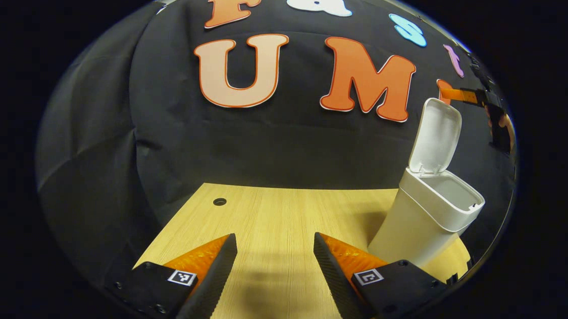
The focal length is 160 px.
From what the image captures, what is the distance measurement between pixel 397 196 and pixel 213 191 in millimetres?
623

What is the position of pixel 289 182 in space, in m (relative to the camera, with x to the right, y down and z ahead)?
(0.023, 0.102, 0.635)

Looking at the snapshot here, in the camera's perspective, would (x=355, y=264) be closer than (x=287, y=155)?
Yes

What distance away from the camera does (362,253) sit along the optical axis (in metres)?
0.092

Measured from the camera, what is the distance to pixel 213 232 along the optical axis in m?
0.402

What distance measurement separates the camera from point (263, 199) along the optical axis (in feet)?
1.903

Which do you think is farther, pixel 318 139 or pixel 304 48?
pixel 318 139

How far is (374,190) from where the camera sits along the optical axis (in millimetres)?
666

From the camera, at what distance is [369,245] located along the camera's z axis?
1.233ft

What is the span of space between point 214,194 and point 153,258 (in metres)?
0.374

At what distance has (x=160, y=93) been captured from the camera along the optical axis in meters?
0.399

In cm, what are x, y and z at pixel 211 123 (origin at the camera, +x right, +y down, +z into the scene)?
(-24.8, -14.5, 50.4)

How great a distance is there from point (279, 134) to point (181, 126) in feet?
1.174

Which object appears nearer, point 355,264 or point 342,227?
point 355,264

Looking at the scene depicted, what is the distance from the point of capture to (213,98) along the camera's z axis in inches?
17.87

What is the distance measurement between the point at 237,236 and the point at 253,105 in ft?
1.496

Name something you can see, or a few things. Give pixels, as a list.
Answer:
- bin (425, 219)
- black cloth wall (102, 148)

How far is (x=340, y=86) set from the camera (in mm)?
446
